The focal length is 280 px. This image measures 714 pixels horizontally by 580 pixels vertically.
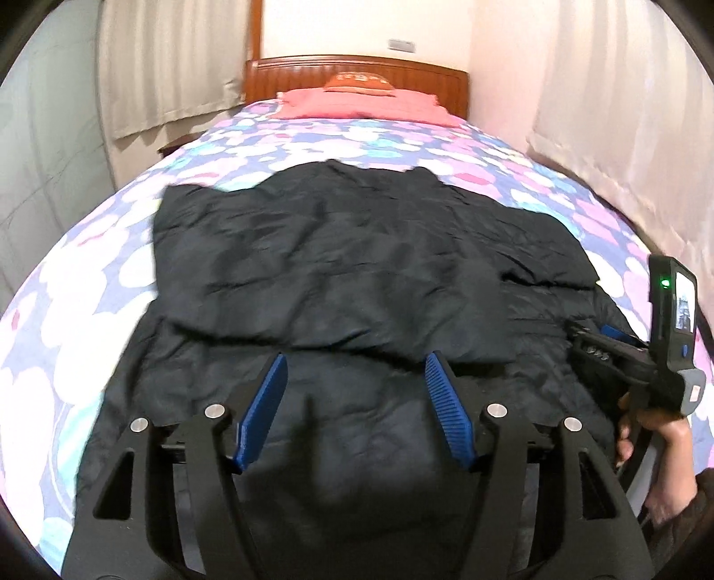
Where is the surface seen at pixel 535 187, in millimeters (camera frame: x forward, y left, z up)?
(557, -449, 261)

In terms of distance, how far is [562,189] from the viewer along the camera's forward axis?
0.61 metres

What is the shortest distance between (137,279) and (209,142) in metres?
0.74

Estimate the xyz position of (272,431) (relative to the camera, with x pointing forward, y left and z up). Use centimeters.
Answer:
(12.3, 4.4, -7.3)

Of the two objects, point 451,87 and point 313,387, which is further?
point 451,87

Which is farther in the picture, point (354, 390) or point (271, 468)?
point (354, 390)

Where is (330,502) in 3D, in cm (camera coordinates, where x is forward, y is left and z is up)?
(10.1, 1.3, -10.1)

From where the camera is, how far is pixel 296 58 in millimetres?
1198

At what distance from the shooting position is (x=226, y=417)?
6.7 cm

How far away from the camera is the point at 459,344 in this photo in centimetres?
16.3

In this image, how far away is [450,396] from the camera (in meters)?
0.08

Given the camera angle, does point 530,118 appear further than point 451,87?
No

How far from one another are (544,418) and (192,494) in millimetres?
189

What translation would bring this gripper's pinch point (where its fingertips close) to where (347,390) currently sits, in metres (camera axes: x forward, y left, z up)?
(0.015, 0.006, -0.021)

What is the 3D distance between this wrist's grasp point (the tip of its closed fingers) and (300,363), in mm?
41

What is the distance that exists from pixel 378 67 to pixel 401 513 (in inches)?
73.91

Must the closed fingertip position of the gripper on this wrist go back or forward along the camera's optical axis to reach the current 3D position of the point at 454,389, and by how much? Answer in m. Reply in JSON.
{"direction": "back", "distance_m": 0.046}

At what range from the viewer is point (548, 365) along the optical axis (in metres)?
0.17

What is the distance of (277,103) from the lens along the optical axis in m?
1.26

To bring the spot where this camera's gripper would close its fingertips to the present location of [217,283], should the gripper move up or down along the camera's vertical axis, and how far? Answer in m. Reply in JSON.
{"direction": "up", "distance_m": 0.040}

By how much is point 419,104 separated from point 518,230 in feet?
3.88

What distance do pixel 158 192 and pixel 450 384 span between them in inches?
23.49

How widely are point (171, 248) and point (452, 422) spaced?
257 mm

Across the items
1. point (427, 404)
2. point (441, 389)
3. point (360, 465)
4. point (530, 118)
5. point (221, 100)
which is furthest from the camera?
point (221, 100)

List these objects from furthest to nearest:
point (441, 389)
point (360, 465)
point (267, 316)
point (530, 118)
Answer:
point (530, 118), point (267, 316), point (360, 465), point (441, 389)

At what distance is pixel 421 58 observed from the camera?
4.115ft

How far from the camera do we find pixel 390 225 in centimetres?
30.0
